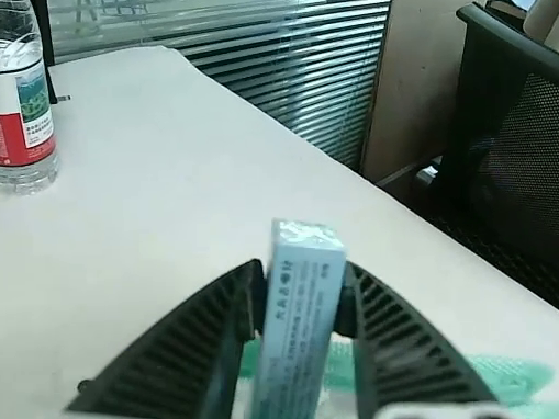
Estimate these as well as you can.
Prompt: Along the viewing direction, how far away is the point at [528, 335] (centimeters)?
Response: 38.6 centimeters, roughly.

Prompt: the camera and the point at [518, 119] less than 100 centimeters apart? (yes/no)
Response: Yes

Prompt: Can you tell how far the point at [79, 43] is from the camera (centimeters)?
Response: The point at [79, 43] sits about 61.8 centimeters away.

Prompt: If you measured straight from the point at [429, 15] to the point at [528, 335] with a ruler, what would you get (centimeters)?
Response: It comes to 78.8 centimeters.

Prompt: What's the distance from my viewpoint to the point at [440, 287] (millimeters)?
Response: It's roughly 408 millimeters from the lens.

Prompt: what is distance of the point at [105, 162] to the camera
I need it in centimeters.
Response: Looks like 45.6 centimeters.

